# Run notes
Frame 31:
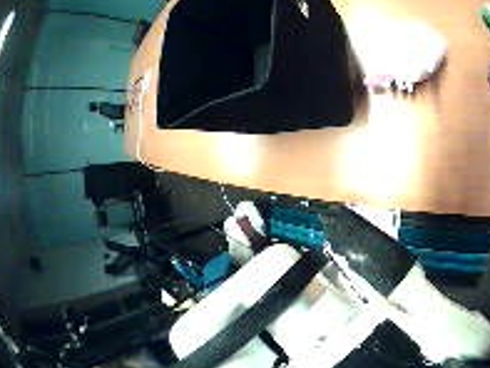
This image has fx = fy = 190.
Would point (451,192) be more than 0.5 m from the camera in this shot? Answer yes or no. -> No.
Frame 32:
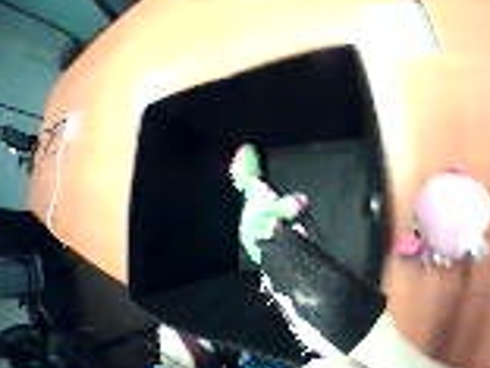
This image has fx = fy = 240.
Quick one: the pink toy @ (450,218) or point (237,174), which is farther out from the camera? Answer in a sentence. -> Ranking point (237,174) and the pink toy @ (450,218) by depth, the farther comes out as point (237,174).
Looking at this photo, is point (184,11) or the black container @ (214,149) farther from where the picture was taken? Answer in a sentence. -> Comparing how far point (184,11) and the black container @ (214,149) are from the camera, the farther is point (184,11).
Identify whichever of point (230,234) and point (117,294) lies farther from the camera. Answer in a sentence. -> When point (230,234) and point (117,294) are compared by camera distance, the farther is point (117,294).
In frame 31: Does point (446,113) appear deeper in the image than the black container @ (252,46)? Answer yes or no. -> No.
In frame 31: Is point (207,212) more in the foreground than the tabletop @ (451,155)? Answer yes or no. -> No.
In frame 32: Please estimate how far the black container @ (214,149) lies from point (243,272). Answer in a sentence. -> The segment joining the black container @ (214,149) and point (243,272) has a length of 0.262 m.
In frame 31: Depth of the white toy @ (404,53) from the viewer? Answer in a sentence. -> From the lens, the white toy @ (404,53) is about 0.176 m away.
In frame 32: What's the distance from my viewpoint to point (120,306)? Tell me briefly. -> The distance from the camera to point (120,306) is 2.005 m.
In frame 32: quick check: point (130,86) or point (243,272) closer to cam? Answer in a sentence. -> Of point (243,272) and point (130,86), the one nearer the lens is point (243,272).
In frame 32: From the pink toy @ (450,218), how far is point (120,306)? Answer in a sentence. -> A straight line from the pink toy @ (450,218) to point (120,306) would be 2.575 m long.
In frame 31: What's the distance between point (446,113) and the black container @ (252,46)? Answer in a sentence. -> In the real scene, point (446,113) and the black container @ (252,46) are separated by 0.528 m, point to point.
